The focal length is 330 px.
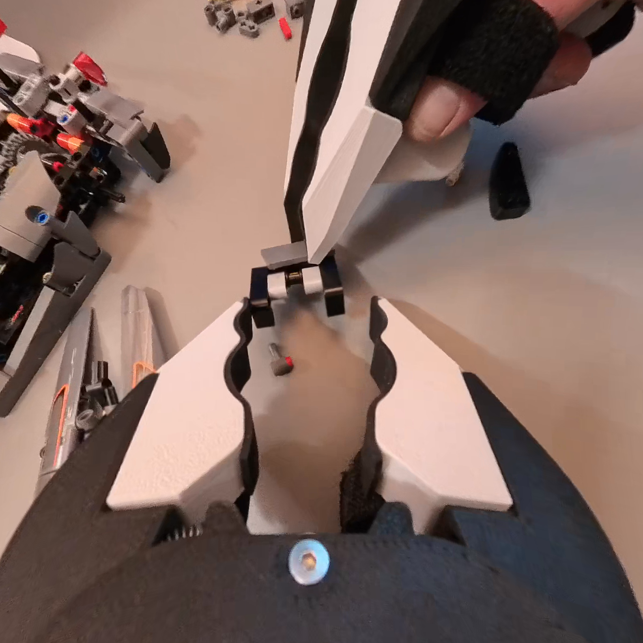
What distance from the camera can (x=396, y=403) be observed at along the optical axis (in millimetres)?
81

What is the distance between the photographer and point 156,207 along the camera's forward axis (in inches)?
7.63

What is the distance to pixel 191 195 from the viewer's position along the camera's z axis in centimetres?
19.4

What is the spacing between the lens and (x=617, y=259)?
0.160 metres

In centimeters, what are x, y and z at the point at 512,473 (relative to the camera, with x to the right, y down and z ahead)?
(3.8, 3.1, 6.6)

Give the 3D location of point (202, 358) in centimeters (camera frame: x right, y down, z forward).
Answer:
(-3.6, 1.2, 9.5)

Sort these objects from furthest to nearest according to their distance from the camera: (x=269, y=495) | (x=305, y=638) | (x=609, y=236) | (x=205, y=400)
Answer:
(x=609, y=236) > (x=269, y=495) > (x=205, y=400) > (x=305, y=638)

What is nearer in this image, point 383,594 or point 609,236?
point 383,594

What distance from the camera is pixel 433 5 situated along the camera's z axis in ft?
0.271

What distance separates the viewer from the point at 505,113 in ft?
0.362

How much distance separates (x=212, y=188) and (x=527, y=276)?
176 millimetres

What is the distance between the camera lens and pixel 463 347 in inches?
6.08

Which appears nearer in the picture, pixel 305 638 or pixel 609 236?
pixel 305 638

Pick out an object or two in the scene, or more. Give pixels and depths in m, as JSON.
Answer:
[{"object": "big model", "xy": [6, 198], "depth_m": 0.144}]

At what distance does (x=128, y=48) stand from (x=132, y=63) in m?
0.015

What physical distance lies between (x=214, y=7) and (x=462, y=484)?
31.5 cm

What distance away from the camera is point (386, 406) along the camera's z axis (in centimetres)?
8.0

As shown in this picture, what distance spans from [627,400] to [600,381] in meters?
0.012
